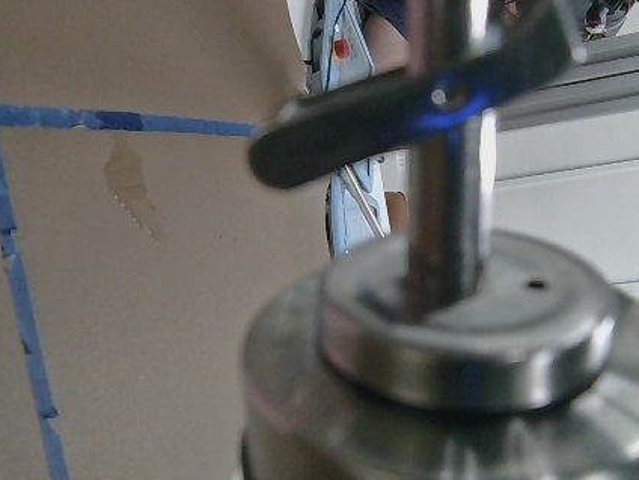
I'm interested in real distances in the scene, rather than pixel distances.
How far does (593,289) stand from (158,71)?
13.89 inches

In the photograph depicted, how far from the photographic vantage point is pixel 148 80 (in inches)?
16.47

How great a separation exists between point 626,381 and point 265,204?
444 mm

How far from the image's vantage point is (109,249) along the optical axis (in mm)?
360

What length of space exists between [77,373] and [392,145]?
0.249 meters

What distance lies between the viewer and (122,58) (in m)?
0.397

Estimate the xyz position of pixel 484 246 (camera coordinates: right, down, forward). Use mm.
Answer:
(32, 1, 132)

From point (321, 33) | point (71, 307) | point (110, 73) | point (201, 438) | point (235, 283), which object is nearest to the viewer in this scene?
point (71, 307)

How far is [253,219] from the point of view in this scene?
1.731ft

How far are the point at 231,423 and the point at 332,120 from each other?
1.179 feet

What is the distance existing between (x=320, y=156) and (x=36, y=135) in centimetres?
23.5

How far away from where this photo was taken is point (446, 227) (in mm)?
126

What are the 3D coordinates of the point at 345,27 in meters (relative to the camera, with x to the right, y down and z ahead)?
(0.043, -0.340, 1.123)

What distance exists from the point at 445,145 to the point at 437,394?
1.69 inches

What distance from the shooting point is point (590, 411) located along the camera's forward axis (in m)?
0.116

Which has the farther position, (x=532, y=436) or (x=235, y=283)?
(x=235, y=283)

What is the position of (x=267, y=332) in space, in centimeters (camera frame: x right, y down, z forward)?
(-1.1, 2.0, 14.7)

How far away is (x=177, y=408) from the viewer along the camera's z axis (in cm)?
39.5

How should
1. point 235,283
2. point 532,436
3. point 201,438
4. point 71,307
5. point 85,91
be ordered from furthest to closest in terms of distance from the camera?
1. point 235,283
2. point 201,438
3. point 85,91
4. point 71,307
5. point 532,436

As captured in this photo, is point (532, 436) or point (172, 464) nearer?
point (532, 436)

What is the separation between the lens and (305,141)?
0.420 ft

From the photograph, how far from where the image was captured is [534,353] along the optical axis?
0.372 ft

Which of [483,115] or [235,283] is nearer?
[483,115]
